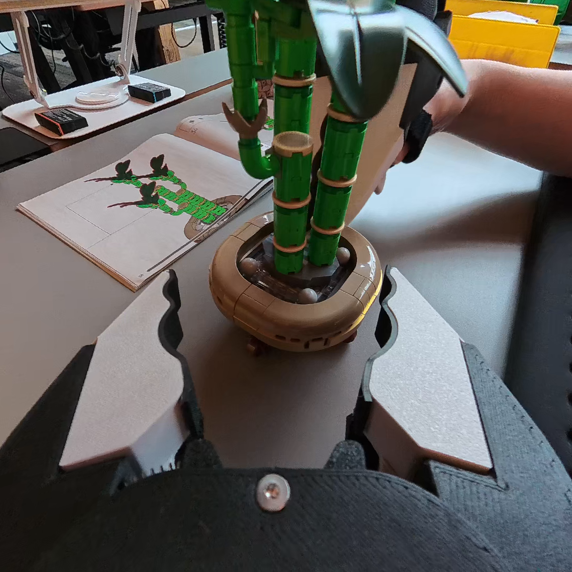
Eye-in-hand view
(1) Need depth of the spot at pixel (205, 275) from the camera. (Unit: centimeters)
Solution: Around 23.0 cm.
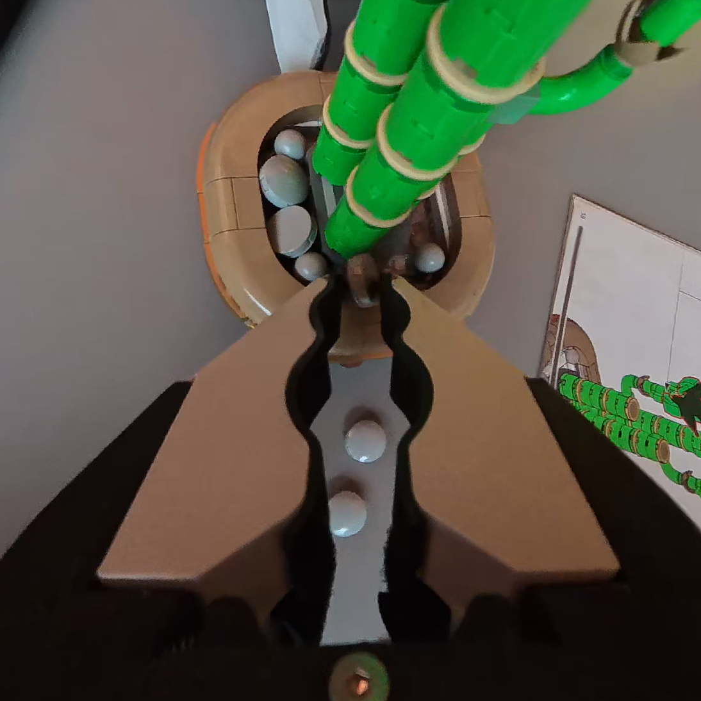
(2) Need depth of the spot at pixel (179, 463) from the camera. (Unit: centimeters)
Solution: Around 8.1 cm.
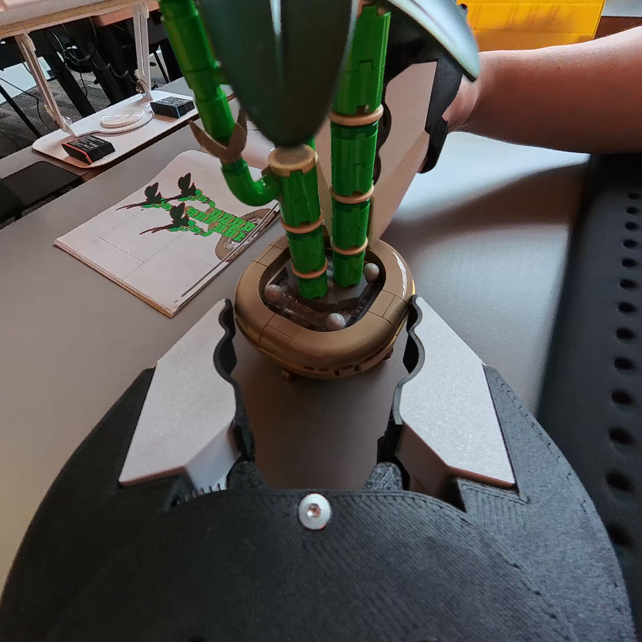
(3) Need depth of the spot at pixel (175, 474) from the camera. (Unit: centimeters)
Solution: Around 6.1 cm.
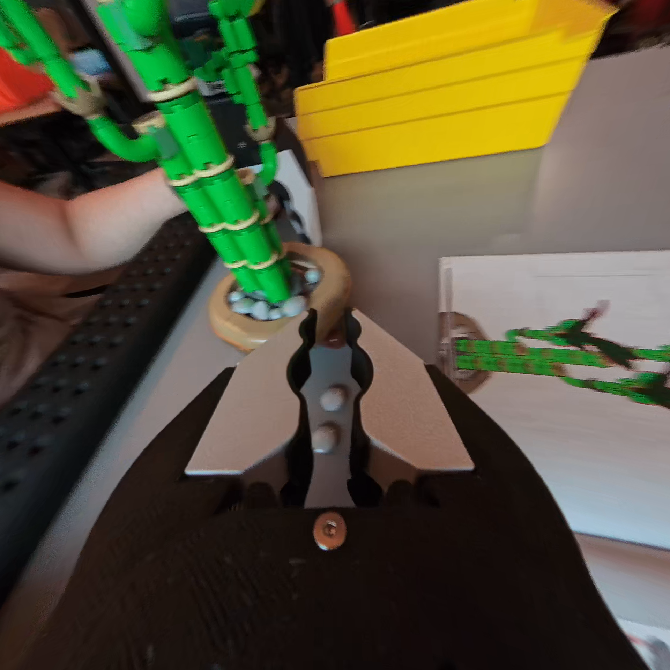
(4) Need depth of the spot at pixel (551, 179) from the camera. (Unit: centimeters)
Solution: Around 28.7 cm.
